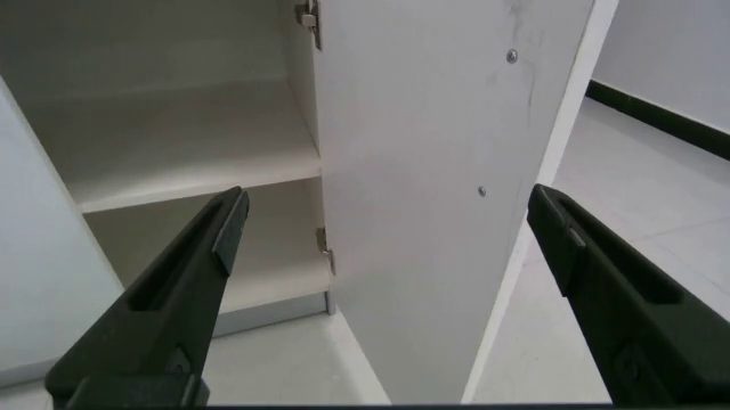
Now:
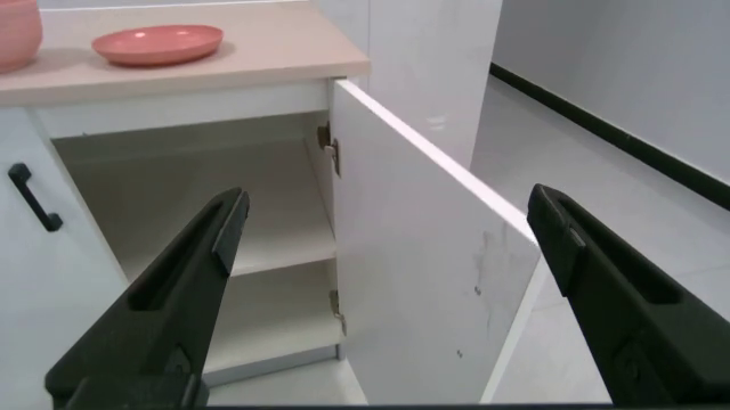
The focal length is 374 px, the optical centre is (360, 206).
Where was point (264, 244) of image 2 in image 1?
[237, 163]
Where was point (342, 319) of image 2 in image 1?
[331, 256]
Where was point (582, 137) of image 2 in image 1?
[580, 101]
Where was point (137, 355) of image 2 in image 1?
on the gripper
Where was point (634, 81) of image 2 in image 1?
[634, 37]
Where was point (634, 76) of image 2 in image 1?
[634, 32]
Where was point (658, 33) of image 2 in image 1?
out of view
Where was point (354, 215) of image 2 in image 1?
[339, 98]
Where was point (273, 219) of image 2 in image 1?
[249, 141]
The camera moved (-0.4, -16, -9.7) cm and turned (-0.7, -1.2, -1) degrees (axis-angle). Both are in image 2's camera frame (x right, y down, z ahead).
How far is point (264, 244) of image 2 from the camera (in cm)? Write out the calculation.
Match in image 1: (237, 163)
Lens distortion: small
Corrected for the turn = (237, 163) rotated by (0.7, 1.2, 1) degrees = (246, 157)
Parallax in y = 157 − 244 = -87 px
Pixels from centre = 157 − 206 = -49 px
Depth = (focal length × move down − pixels from centre × move ahead) ÷ parallax = (374 × (-16) − (-49) × (-9.7)) ÷ (-87) = (-5984 − 475.3) ÷ (-87) = -6459.3 ÷ (-87) = 74.2 cm
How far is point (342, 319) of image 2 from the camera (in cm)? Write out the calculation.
Match in image 1: (331, 256)
Lens distortion: small
Corrected for the turn = (331, 256) rotated by (0.7, 1.2, 1) degrees = (338, 251)
Parallax in y = 251 − 319 = -68 px
Pixels from centre = 251 − 206 = 45 px
Depth = (focal length × move down − pixels from centre × move ahead) ÷ parallax = (374 × (-16) − 45 × (-9.7)) ÷ (-68) = (-5984 − (-436.5)) ÷ (-68) = -5547.5 ÷ (-68) = 81.6 cm
